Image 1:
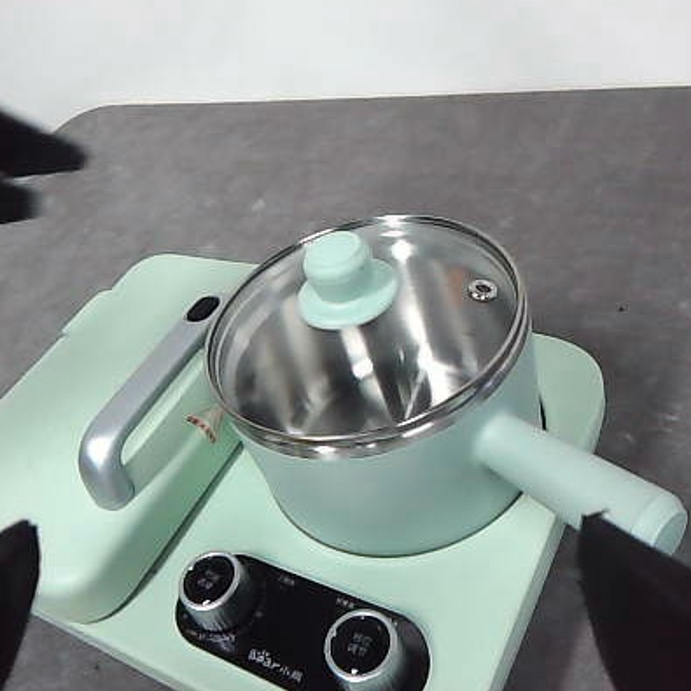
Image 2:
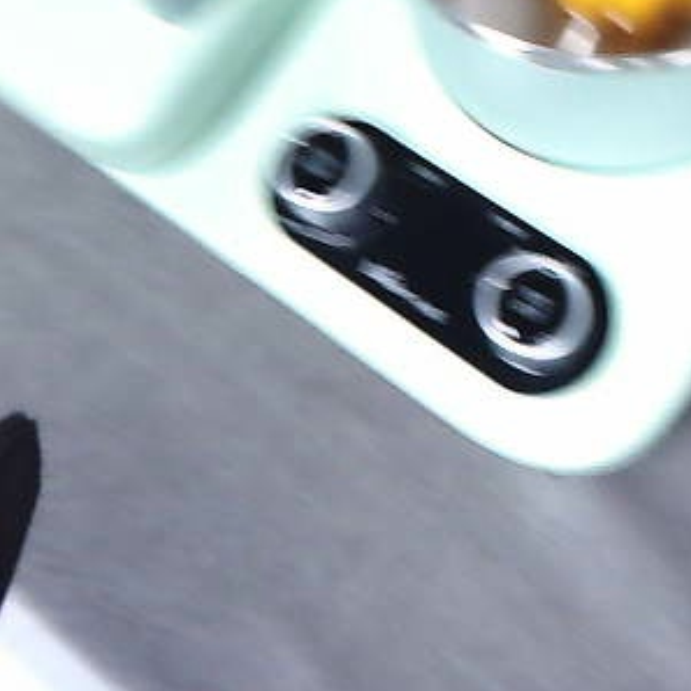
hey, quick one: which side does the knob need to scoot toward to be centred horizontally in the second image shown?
left
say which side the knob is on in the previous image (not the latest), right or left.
left
